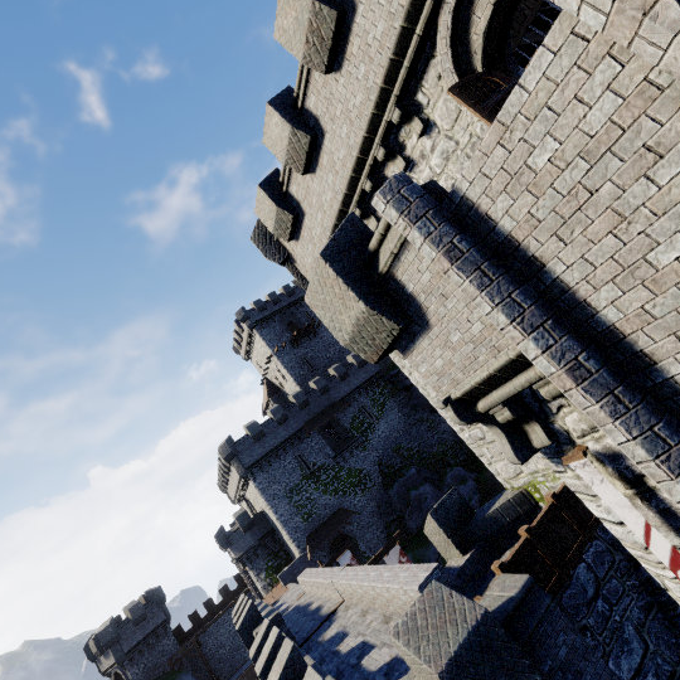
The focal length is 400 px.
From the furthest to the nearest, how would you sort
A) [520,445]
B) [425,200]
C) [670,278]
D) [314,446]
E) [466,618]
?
[314,446], [466,618], [520,445], [425,200], [670,278]

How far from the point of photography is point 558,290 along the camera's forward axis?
4.88 metres

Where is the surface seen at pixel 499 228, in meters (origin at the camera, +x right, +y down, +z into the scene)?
(1.95, -1.39, 5.02)

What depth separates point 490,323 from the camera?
528 cm

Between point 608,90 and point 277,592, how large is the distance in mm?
42008

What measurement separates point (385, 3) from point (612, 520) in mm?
9841

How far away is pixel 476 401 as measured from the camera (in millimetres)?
6406

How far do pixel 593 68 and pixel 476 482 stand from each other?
4192 centimetres

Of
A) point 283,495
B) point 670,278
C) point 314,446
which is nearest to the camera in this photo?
point 670,278

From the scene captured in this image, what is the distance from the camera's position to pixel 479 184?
492 cm

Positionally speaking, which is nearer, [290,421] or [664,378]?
[664,378]

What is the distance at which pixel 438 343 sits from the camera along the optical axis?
6.19 m

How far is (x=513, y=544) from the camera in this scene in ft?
41.2

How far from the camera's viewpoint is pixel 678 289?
4.01m

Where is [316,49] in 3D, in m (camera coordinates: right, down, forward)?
(-0.56, -6.80, 9.02)

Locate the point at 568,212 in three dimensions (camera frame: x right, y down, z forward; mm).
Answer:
(2408, -1371, 4356)

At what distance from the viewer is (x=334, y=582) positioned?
19.8 meters

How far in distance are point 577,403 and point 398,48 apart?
7567mm

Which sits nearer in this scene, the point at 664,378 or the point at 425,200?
the point at 664,378

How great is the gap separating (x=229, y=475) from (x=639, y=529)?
46.8 m

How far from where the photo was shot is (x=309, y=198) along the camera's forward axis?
12.7 metres

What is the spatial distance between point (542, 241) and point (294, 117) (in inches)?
350

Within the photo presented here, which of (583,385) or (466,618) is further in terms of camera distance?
(466,618)
